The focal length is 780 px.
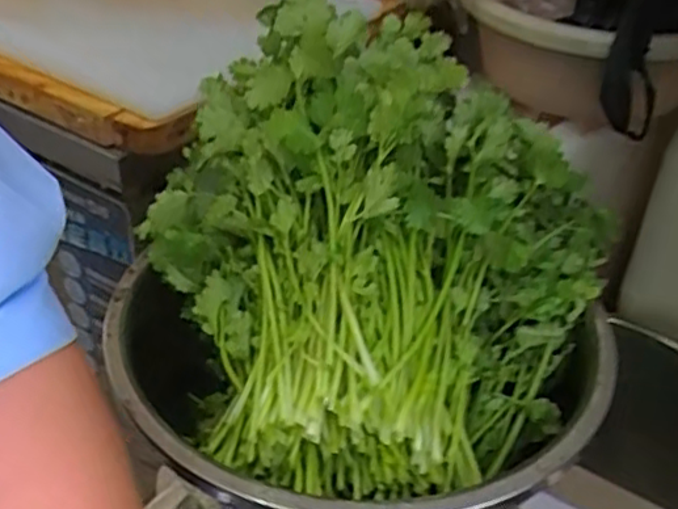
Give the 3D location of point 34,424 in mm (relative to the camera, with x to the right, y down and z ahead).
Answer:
(-113, 63, 292)

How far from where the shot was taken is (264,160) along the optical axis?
420 mm

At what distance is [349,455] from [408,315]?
76mm

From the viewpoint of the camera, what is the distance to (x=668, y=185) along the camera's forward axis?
3.023ft

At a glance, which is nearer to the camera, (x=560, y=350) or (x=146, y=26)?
(x=560, y=350)

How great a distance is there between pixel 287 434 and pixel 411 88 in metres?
0.187

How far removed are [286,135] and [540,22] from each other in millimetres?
548

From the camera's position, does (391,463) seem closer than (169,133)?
Yes

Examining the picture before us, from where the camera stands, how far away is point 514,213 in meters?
0.467

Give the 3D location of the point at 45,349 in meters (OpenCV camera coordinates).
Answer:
(-0.117, 0.038, 0.314)

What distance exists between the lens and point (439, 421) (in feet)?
1.280

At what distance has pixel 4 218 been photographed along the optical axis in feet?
0.985

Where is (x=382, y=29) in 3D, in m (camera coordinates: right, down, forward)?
(0.028, -0.146, 0.506)

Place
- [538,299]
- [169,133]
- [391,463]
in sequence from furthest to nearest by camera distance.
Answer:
1. [169,133]
2. [538,299]
3. [391,463]

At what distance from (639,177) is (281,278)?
0.662 metres

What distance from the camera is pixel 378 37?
51.5 centimetres

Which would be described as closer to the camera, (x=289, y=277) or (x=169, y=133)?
(x=289, y=277)

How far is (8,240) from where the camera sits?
302 mm

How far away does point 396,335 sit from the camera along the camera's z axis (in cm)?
39.4

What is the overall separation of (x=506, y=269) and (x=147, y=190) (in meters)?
0.466

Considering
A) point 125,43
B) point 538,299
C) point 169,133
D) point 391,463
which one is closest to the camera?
point 391,463

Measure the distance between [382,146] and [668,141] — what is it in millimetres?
592

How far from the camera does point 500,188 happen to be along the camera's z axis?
1.568ft
